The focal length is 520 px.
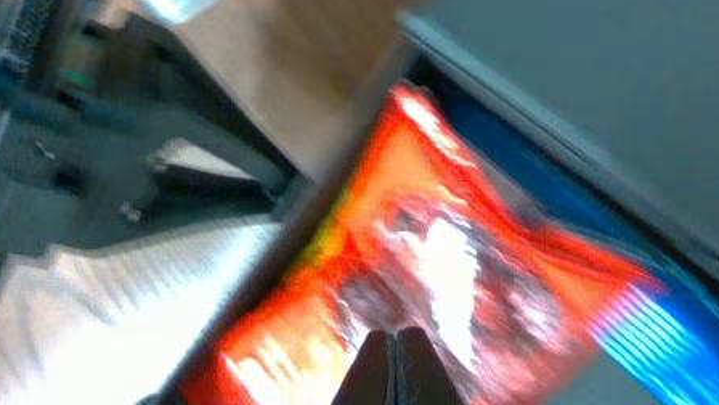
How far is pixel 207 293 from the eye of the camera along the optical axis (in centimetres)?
29.0

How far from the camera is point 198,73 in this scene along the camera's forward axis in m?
0.175

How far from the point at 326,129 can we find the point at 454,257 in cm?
11.5

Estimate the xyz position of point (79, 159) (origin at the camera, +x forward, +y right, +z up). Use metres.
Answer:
(0.148, -0.078, 0.012)

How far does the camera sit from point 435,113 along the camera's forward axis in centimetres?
18.2

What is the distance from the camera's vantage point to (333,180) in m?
0.199

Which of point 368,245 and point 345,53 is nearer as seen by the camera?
point 368,245

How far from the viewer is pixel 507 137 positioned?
0.197 metres

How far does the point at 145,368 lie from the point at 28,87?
0.696ft

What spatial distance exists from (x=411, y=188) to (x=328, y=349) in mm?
68

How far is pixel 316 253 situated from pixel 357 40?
0.114 metres

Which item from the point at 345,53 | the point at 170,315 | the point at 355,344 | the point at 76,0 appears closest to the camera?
the point at 76,0

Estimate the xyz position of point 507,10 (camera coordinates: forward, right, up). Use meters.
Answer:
(0.163, 0.048, 0.062)

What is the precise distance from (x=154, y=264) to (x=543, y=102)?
9.15 inches

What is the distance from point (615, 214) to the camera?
0.617ft

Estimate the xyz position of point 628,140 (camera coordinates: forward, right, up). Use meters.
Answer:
(0.152, 0.081, 0.019)

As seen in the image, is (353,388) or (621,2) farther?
(621,2)

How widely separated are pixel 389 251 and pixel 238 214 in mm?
57

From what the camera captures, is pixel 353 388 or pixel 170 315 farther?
pixel 170 315

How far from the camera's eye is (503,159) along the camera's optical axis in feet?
0.648

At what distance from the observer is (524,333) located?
17.2 cm

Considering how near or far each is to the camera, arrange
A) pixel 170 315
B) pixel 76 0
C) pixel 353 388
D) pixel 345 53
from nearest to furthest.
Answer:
pixel 353 388, pixel 76 0, pixel 345 53, pixel 170 315

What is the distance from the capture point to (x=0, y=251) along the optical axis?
151 mm
